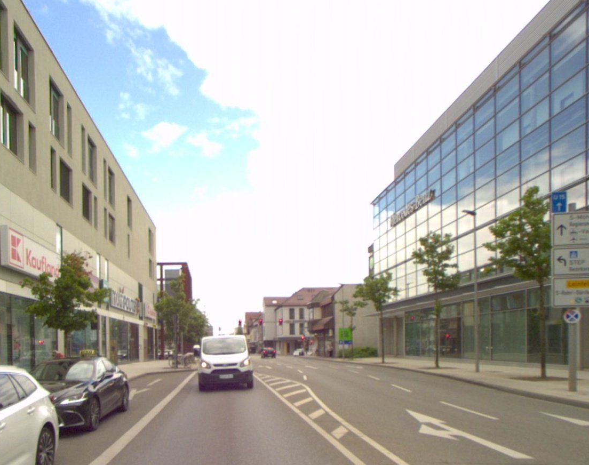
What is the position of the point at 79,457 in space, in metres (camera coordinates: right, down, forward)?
(-3.36, 3.42, 6.63)

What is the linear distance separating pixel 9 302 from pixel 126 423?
10852mm

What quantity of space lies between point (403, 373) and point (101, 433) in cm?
2234

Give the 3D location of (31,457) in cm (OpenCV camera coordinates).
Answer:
(-300, 249, 477)

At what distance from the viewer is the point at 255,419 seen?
408 inches

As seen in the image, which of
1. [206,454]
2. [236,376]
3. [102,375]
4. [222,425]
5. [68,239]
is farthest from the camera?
[68,239]

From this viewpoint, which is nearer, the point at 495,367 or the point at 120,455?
the point at 120,455

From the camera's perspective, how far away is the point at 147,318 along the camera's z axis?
4968 cm

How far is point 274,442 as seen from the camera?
25.6 feet

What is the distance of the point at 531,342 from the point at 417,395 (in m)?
14.8

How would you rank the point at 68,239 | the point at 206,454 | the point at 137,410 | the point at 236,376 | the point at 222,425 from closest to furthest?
the point at 206,454 → the point at 222,425 → the point at 137,410 → the point at 236,376 → the point at 68,239

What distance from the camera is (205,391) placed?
16.3 m

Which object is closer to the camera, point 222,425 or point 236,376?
point 222,425

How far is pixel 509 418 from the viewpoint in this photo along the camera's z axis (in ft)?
37.0

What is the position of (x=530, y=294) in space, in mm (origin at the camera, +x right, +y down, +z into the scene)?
(12448, 3539, 28256)

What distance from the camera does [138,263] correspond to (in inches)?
1836

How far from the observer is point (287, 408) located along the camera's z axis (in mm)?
11887

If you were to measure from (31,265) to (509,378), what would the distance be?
2115cm

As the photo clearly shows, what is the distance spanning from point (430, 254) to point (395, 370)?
7.55 metres

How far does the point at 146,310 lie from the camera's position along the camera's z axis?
1937 inches

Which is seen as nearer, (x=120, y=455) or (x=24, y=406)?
(x=24, y=406)

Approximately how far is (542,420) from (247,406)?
6988mm

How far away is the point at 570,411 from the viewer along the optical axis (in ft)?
42.4
